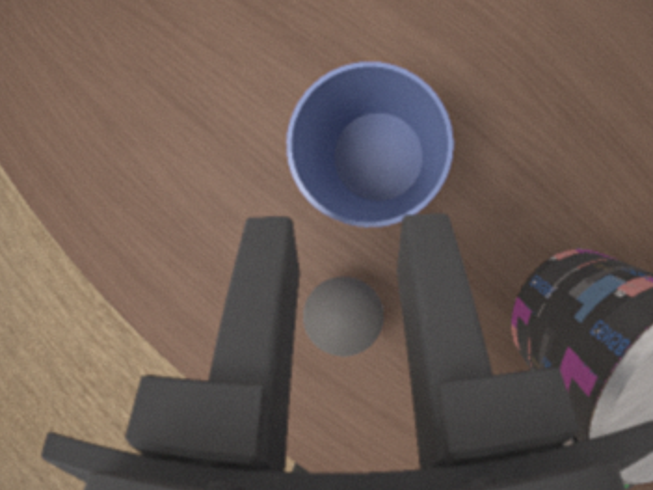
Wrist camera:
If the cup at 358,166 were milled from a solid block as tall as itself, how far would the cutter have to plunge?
3 inches.

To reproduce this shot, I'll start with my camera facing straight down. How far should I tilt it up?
13 deg.

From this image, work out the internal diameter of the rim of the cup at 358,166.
2 inches.

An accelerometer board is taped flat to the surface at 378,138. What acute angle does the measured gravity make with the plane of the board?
90 deg.

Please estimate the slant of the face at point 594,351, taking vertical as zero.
0 deg.

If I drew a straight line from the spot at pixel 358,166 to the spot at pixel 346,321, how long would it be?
3 inches.

